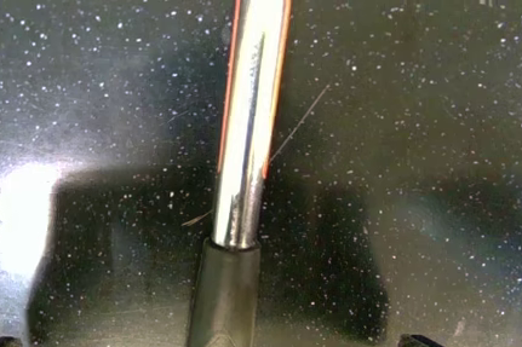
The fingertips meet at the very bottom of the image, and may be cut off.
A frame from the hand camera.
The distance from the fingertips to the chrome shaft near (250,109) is 5.7 cm.
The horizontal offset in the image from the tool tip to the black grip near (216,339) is 0.1 cm to the right.
